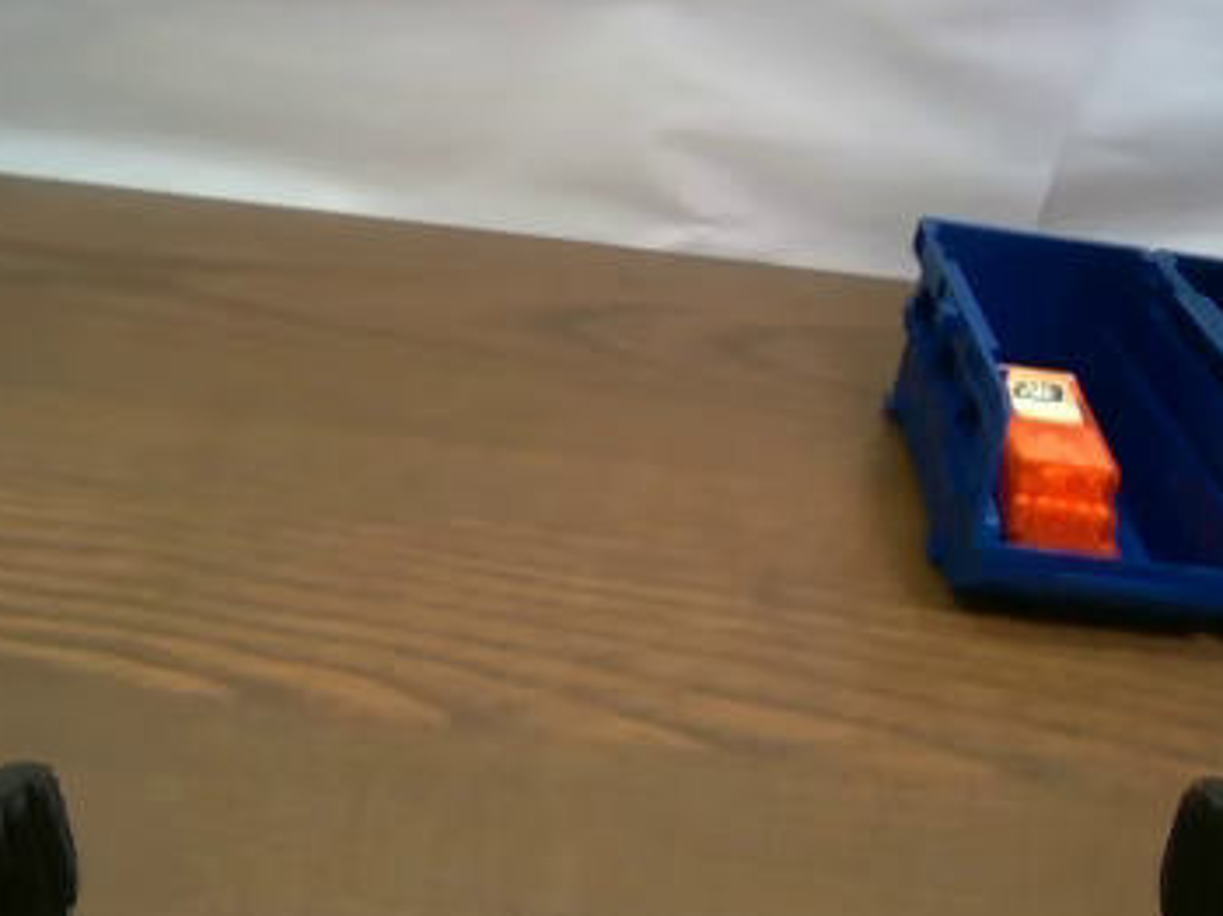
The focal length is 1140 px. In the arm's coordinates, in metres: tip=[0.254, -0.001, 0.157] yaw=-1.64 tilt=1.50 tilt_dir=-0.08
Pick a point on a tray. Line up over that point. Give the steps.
Tray: at (1077, 582)
Where the gripper would land: below the image
Gap right in the image ≈ 0.161 m
Gap up in the image ≈ 0.236 m
Image right, in the arm's axes = (cos(yaw), sin(yaw)) = (cos(-1.64), sin(-1.64)) = (-0.069, -0.998)
Image up, in the arm's axes = (-sin(yaw), cos(yaw)) = (0.998, -0.069)
Move = gap right · image right + gap up · image up = 0.161 · (-0.069, -0.998) + 0.236 · (0.998, -0.069) = (0.224, -0.177) m
New position = tip + move = (0.254, -0.001) + (0.224, -0.177) = (0.478, -0.178) m
Length of the move = √(0.224² + (-0.177)²) = 0.285 m
Lined up to begin with (within 0.02 m)? 0.285 ≥ 0.02, so no
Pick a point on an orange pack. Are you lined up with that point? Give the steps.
Orange pack: at (1060, 459)
Where the gripper would land: below the image
Gap right in the image ≈ 0.161 m
Gap up in the image ≈ 0.278 m
Image right, in the arm's axes = (cos(yaw), sin(yaw)) = (cos(-1.64), sin(-1.64)) = (-0.069, -0.998)
Image up, in the arm's axes = (-sin(yaw), cos(yaw)) = (0.998, -0.069)
Move = gap right · image right + gap up · image up = 0.161 · (-0.069, -0.998) + 0.278 · (0.998, -0.069) = (0.266, -0.180) m
New position = tip + move = (0.254, -0.001) + (0.266, -0.180) = (0.520, -0.181) m
Length of the move = √(0.266² + (-0.180)²) = 0.321 m
Lined up (within 0.02 m)? 0.321 ≥ 0.02, so no
